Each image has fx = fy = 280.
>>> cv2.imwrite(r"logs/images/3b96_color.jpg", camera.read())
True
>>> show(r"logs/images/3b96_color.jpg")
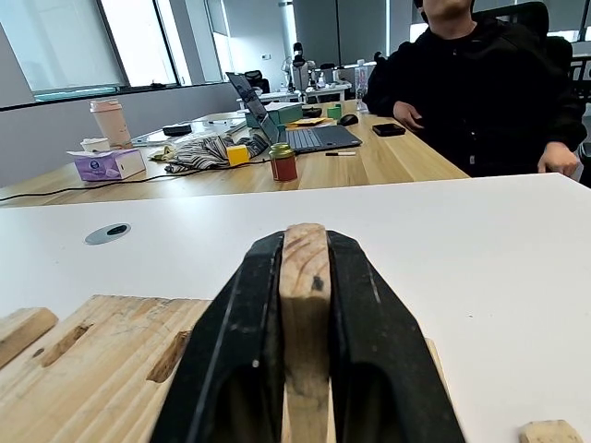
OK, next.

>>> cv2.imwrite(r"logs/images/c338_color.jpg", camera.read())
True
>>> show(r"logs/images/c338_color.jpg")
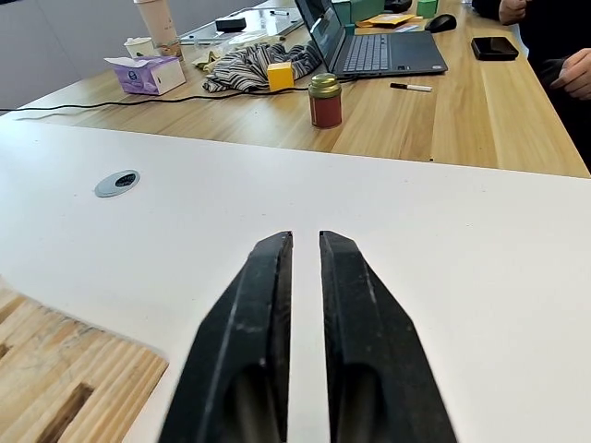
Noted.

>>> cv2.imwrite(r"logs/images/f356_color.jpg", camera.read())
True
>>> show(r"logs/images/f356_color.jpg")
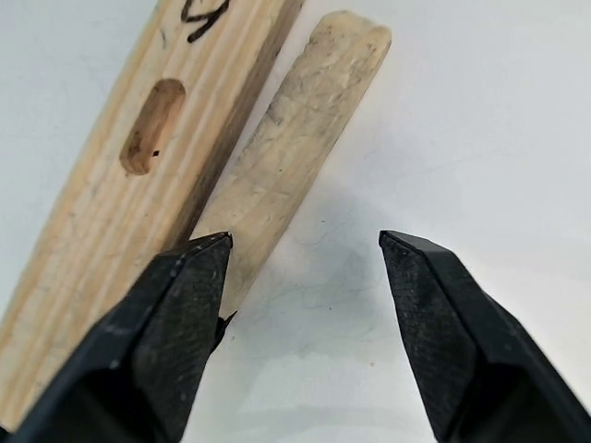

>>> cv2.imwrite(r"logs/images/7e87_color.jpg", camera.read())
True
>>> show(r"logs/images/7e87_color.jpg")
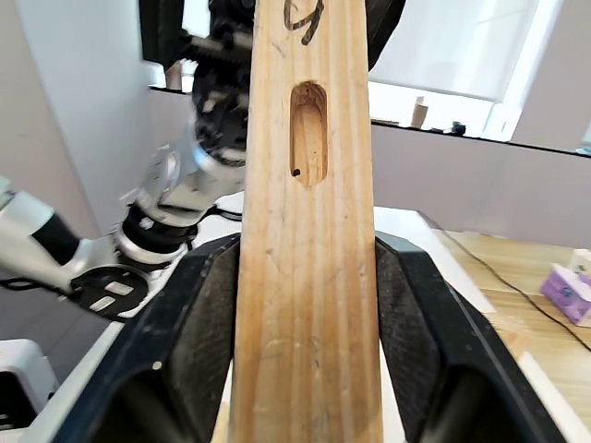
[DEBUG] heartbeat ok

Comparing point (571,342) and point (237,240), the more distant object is point (571,342).
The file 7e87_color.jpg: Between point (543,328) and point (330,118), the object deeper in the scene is point (543,328).
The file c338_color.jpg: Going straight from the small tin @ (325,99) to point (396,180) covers 19.2 cm.
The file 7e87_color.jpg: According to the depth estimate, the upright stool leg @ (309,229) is 8.4 cm from the camera.
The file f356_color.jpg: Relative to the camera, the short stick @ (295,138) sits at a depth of 10.2 cm.
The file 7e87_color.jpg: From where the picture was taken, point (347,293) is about 7.9 cm away.
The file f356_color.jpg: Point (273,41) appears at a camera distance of 10.4 cm.
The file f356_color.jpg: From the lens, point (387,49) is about 10.5 cm away.
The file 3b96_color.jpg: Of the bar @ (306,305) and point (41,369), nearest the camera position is the bar @ (306,305).
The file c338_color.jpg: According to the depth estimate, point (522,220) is 27.0 cm from the camera.
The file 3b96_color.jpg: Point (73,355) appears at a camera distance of 18.4 cm.
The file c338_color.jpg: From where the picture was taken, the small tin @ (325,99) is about 43.7 cm away.
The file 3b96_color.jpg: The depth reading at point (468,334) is 20.1 cm.
